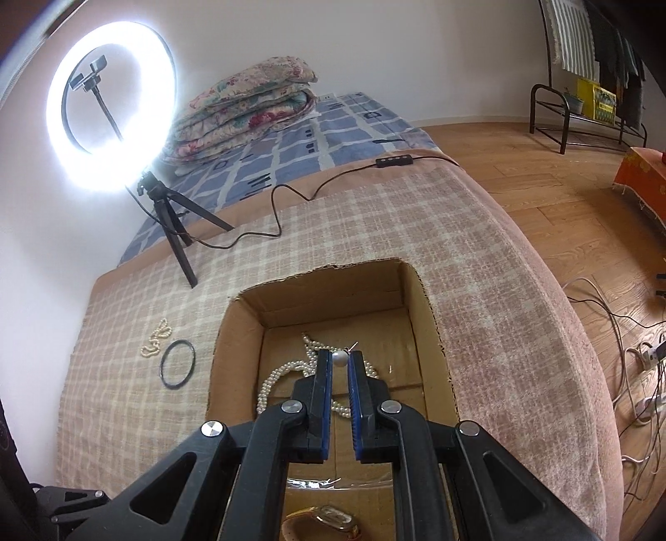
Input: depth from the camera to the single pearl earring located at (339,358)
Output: Estimated at 0.124 m.
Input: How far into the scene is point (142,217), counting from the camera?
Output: Somewhere near 0.779 m.
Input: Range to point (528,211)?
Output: Roughly 0.702 m from the viewpoint.
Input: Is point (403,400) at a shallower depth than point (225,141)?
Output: Yep.
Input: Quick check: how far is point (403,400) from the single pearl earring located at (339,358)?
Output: roughly 0.103 m
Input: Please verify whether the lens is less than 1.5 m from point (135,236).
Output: Yep.
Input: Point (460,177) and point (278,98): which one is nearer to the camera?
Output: Point (460,177) sits closer.
